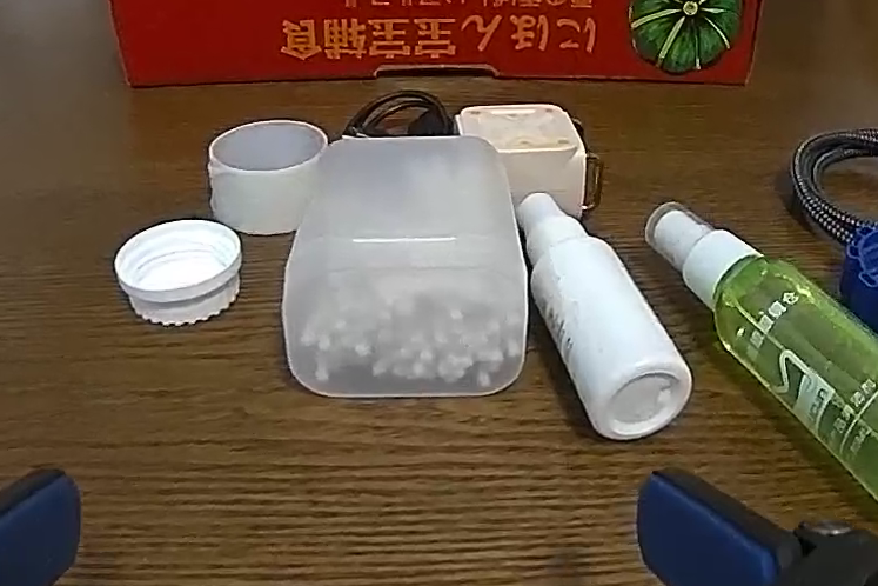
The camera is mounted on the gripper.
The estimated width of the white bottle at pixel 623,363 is 27 millimetres.
